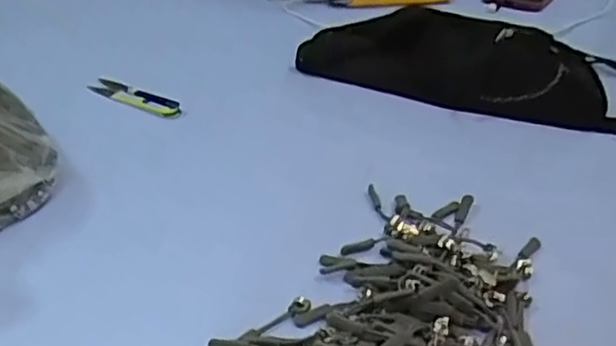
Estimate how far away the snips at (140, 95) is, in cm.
63.9
